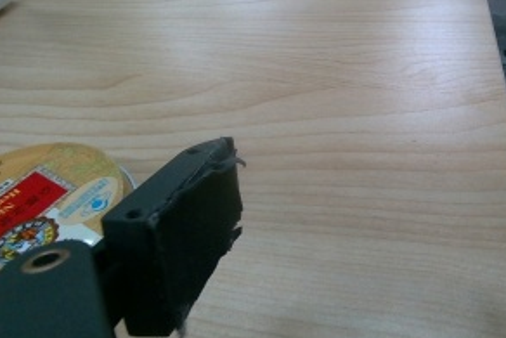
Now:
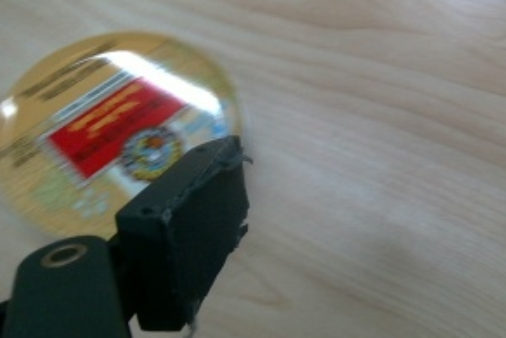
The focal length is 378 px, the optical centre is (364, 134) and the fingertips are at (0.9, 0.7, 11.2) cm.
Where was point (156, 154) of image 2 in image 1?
[26, 246]
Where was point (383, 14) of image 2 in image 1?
[285, 85]
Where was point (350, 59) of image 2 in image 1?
[256, 128]
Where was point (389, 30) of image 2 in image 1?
[291, 95]
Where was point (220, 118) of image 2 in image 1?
[101, 194]
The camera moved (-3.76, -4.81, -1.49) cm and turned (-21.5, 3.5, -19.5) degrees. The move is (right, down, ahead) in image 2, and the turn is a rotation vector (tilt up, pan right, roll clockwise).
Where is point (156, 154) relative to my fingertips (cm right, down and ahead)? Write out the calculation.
In image 1: (26, 246)
Lens distortion: small
Without the rotation = (26, 246) rotated by (21.5, -3.5, 19.5) degrees = (-19, -26)
Disparity in y = -26 - 154 = -180 px
Pixels from centre = -26 - 134 = -160 px
Depth = (focal length × move down - pixels from centre × move ahead) / disparity = (378 × (-4.81) - (-160) × (-1.49)) / (-180) = (-1818.18 - 238.4) / (-180) = -2056.58 / (-180) = 11.4 cm
Right of the camera = (x - centre x) × depth / focal length = (156 - 364) × 11.4 / 378 = -6.3 cm
Down from the camera = (y - centre y) × depth / focal length = (154 - 134) × 11.4 / 378 = 0.6 cm
Offset = (right, down, depth) - fingertips = (-6.3, 0.6, 11.4) - (0.9, 0.7, 11.2) = (-7.2, -0.1, 0.2) cm
If I closed now, would that point be between the fingertips? no
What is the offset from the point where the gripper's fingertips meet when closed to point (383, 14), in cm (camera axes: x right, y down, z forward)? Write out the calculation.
In image 1: (285, 85)
Lens distortion: small
Without the rotation = (285, 85) rotated by (21.5, -3.5, 19.5) degrees = (298, -107)
Disparity in y = -107 - 14 = -121 px
Pixels from centre = -107 - 134 = -241 px
Depth = (focal length × move down - pixels from centre × move ahead) / disparity = (378 × (-4.81) - (-241) × (-1.49)) / (-121) = (-1818.18 - 359.09) / (-121) = -2177.27 / (-121) = 18.0 cm
Right of the camera = (x - centre x) × depth / focal length = (383 - 364) × 18.0 / 378 = 0.9 cm
Down from the camera = (y - centre y) × depth / focal length = (14 - 134) × 18.0 / 378 = -5.7 cm
Offset = (right, down, depth) - fingertips = (0.9, -5.7, 18.0) - (0.9, 0.7, 11.2) = (0.0, -6.4, 6.8) cm
If I closed now, would that point be between the fingertips? no
